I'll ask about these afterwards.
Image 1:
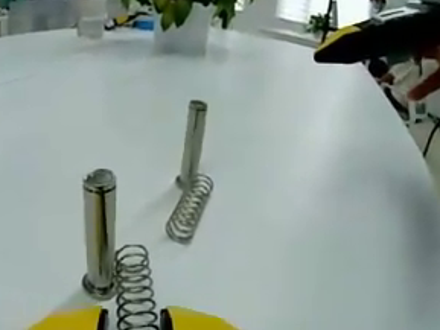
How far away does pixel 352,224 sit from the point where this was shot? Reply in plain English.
Roughly 21.1 centimetres from the viewpoint.

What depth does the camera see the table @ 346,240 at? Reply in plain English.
That's 19.2 centimetres.

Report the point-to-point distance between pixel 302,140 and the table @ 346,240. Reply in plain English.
16.1 centimetres

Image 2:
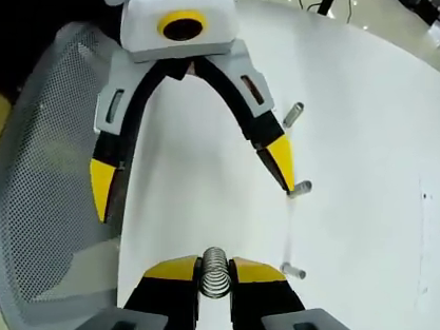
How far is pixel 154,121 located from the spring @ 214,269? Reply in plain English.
27.4 centimetres or so.

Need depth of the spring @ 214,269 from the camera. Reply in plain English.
Roughly 10.9 centimetres from the viewpoint.

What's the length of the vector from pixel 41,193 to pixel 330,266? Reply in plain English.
About 40.3 centimetres apart.

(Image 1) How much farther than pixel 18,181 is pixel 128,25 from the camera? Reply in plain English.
Approximately 109.0 centimetres.

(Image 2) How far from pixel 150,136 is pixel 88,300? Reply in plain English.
I'd say 26.2 centimetres.

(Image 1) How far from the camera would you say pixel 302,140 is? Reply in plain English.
Approximately 33.6 centimetres.

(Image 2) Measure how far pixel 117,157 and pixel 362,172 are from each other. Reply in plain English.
About 37.3 centimetres.

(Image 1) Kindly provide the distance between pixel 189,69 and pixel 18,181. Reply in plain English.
Somewhere around 44.7 centimetres.

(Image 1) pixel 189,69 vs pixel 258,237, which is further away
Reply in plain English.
The farther one is pixel 189,69.

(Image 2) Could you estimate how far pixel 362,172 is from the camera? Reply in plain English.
Close to 33.4 centimetres.

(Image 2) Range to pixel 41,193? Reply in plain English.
It's roughly 19.7 centimetres from the lens.

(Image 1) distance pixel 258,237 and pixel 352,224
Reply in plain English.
Roughly 7.8 centimetres in a straight line.

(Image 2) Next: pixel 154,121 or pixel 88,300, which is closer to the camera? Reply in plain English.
Looks like pixel 88,300.

